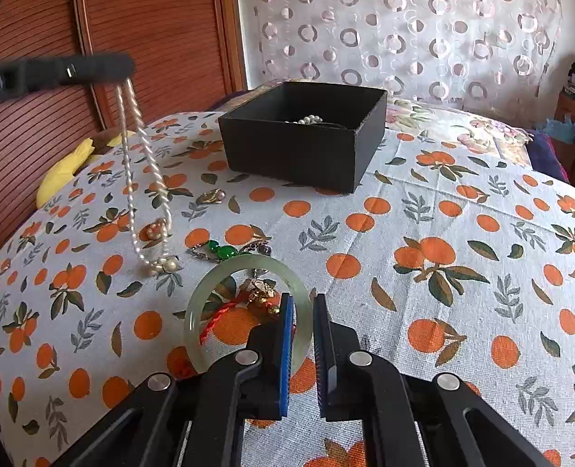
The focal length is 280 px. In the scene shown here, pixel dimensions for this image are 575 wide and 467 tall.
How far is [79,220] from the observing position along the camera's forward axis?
0.247 meters

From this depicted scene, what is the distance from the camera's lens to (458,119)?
98.6 cm

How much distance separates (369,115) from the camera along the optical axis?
20.7 cm

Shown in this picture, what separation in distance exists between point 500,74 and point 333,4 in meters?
1.259

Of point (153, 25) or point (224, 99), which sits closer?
point (153, 25)

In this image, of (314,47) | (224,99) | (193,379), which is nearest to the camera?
(193,379)

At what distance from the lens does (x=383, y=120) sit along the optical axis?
0.265 meters

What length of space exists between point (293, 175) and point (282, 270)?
0.411 ft

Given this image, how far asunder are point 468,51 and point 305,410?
83.97 inches

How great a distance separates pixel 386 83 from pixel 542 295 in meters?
2.053

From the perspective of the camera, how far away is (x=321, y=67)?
187.1 centimetres

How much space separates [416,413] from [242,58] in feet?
8.307

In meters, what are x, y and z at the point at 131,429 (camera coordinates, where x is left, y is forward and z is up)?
(0.041, 0.052, -0.051)

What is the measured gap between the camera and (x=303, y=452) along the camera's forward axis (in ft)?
0.323

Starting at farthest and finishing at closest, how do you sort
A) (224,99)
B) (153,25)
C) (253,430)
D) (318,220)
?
(224,99)
(153,25)
(318,220)
(253,430)

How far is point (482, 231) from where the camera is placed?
18.0 cm

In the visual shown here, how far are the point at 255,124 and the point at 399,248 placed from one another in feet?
0.483

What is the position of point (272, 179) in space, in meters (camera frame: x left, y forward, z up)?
(0.014, 0.253, 0.049)

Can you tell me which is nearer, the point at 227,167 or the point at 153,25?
the point at 227,167

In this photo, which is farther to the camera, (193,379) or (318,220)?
(318,220)

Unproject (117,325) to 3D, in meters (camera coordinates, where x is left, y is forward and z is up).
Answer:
(0.113, 0.155, -0.060)

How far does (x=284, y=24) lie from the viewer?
172.8 centimetres

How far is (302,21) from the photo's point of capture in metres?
1.666
